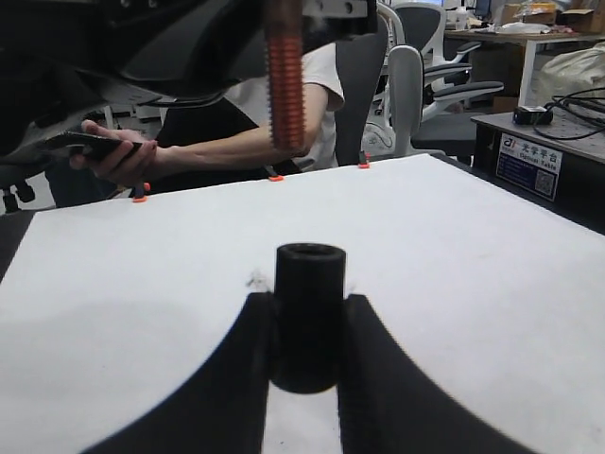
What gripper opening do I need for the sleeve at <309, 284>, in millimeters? Side to side, the width of the sleeve at <309, 284> is about 15 millimeters.
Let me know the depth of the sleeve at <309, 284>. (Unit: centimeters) From the lens, the sleeve at <309, 284> is about 10.5 centimeters away.
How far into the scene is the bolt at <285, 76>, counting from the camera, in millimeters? Along the camera's viewing axis, the bolt at <285, 76> is 91 millimeters out.
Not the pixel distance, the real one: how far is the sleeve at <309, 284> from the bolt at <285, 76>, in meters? Taking depth into account, the sleeve at <309, 284> and the bolt at <285, 76> are 0.046 meters apart.
